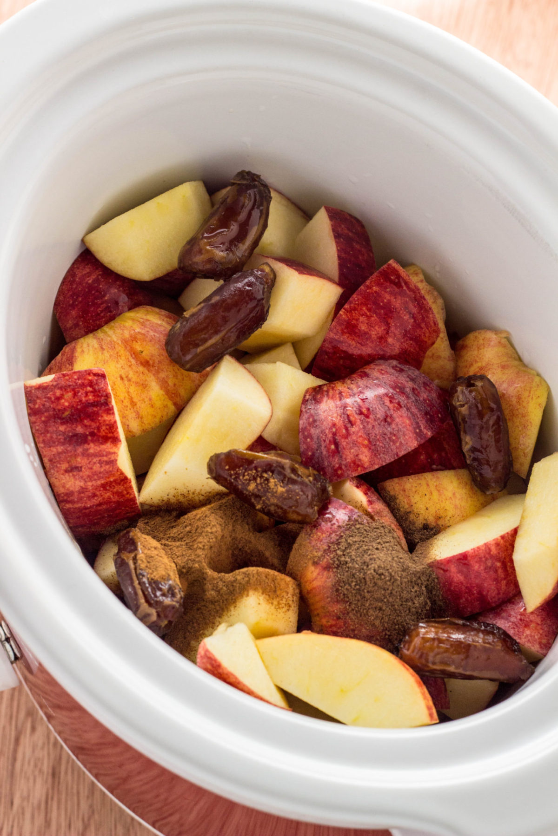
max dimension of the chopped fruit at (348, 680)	5.8 cm.
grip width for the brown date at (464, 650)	1.7 cm.
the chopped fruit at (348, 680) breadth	2.4 cm.
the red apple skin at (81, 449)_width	2.6 cm.
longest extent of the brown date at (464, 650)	4.1 cm.
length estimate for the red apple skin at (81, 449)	5.1 cm.
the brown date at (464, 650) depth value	27.0 cm.
